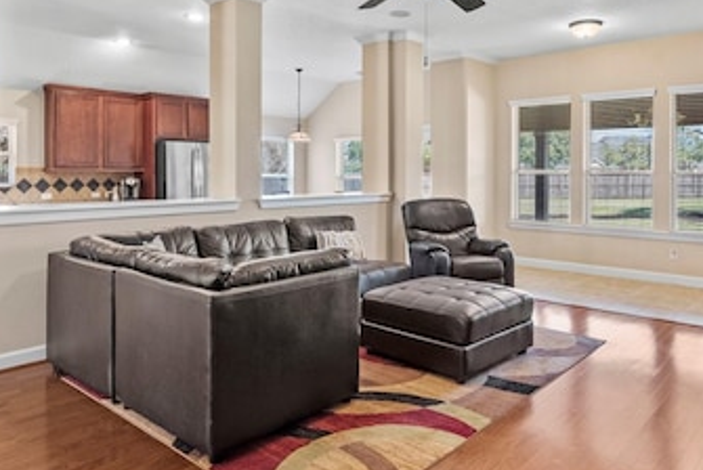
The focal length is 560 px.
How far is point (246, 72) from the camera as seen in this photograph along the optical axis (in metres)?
5.00

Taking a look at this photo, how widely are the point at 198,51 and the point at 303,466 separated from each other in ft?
20.1

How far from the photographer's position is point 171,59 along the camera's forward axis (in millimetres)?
7612

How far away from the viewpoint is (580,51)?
701 centimetres

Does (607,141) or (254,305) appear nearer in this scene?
(254,305)

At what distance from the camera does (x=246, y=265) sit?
2744 mm

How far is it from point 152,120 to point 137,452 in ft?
20.0

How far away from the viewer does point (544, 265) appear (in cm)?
763

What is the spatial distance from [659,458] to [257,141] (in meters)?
3.93

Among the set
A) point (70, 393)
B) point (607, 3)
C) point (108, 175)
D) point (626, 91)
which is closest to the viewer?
point (70, 393)

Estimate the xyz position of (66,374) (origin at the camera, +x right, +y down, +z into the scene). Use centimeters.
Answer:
(-179, 86, 376)

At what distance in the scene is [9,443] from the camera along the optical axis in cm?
288

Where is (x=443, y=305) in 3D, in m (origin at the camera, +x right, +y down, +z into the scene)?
(0.60, 0.43, 3.62)

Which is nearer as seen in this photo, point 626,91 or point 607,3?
point 607,3

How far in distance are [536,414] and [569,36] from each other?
5.03 metres

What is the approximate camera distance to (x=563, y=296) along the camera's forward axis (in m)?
5.82

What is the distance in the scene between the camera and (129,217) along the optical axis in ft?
14.5

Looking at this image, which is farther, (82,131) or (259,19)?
(82,131)

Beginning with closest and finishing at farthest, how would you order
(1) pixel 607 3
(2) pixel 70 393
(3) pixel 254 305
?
(3) pixel 254 305 < (2) pixel 70 393 < (1) pixel 607 3

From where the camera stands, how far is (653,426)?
2907 mm

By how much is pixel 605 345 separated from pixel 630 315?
1.04m

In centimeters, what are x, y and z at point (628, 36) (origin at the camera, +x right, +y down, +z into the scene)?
(335, -240, 640)

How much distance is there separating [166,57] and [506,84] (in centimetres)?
475
